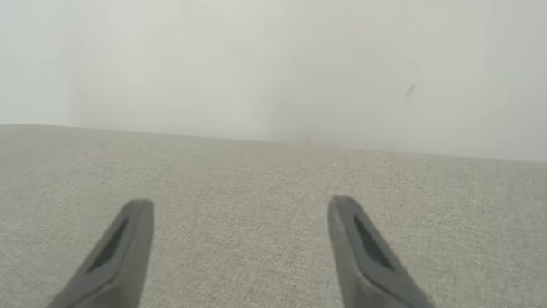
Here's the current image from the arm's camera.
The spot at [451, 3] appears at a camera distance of 44.6 cm.
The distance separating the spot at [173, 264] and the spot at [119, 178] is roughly 13.6 cm.
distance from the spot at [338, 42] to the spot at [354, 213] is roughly 43.0 cm
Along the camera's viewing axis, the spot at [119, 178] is 35.5 cm out.
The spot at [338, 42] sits 50.5 cm from the camera.
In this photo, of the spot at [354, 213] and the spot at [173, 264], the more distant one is the spot at [173, 264].
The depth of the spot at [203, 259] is 24.6 cm.
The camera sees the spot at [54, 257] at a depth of 26.2 cm.
